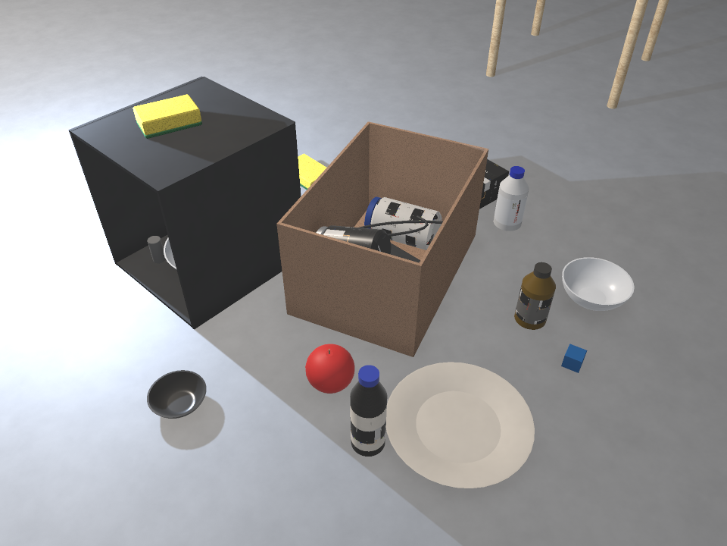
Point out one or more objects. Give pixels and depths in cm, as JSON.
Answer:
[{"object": "bottle", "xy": [368, 412], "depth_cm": 91.7}]

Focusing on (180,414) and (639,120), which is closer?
(180,414)

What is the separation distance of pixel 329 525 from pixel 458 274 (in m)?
0.588

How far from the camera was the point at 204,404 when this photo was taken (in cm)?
106.7

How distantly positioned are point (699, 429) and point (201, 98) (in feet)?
3.439

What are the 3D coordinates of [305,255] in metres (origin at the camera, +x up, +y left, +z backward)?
(0.029, 0.100, -1.094)

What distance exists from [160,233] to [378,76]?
3.081 ft

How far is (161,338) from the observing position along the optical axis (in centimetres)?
117.6

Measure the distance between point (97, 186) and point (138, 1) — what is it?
61.66 inches

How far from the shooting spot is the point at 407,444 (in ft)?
3.268

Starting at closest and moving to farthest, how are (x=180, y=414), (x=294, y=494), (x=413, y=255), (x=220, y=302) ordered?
1. (x=294, y=494)
2. (x=180, y=414)
3. (x=220, y=302)
4. (x=413, y=255)

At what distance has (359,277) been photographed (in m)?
1.072

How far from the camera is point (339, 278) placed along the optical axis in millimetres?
1094

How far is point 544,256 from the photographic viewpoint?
1.349m

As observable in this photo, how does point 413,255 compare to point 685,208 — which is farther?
point 685,208

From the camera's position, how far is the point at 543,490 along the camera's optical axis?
95.4cm

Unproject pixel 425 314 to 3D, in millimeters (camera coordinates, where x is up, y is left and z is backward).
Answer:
(-73, -110, -1132)

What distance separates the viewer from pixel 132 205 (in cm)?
128.4
